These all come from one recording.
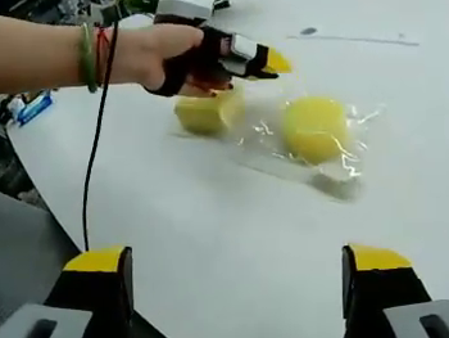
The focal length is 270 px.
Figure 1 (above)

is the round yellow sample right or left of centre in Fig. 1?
right
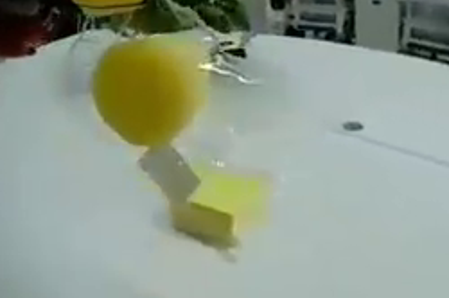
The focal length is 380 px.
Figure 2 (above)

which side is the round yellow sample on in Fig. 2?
left
